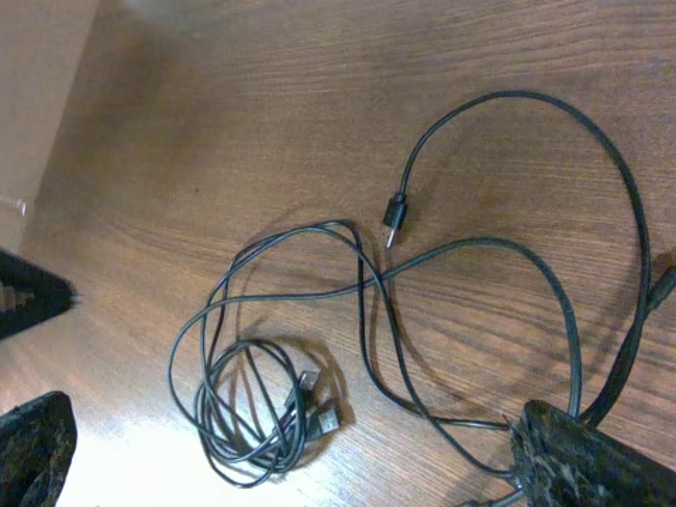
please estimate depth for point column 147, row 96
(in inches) 23
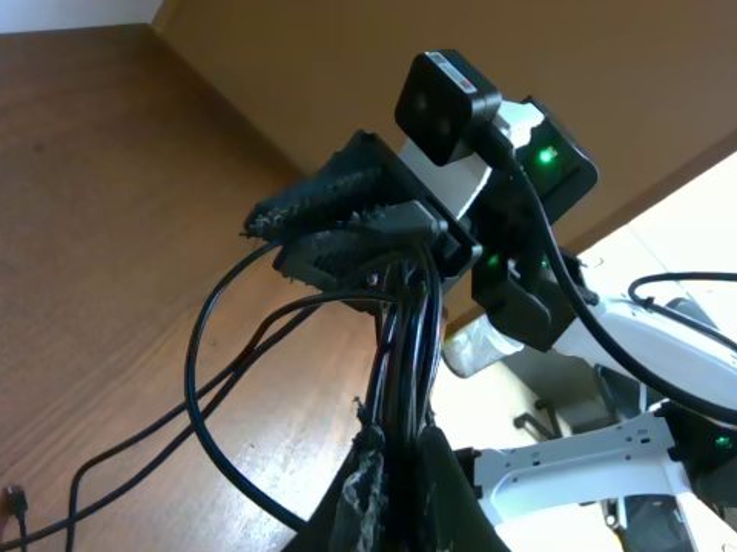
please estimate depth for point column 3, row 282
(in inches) 20
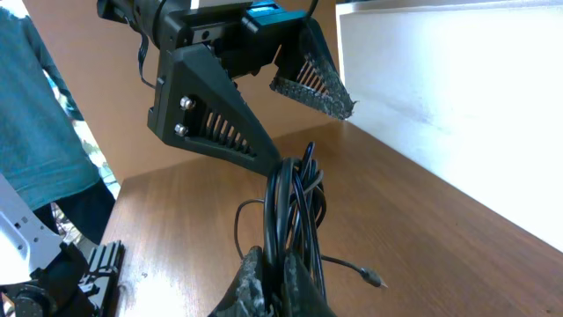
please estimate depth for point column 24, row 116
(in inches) 34
